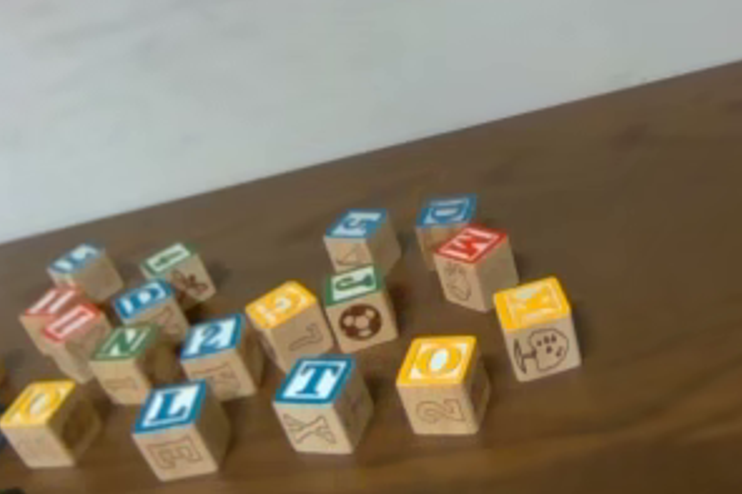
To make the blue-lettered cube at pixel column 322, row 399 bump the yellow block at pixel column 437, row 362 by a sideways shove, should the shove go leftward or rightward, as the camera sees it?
rightward
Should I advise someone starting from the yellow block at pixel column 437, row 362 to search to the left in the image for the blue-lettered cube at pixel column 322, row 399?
yes
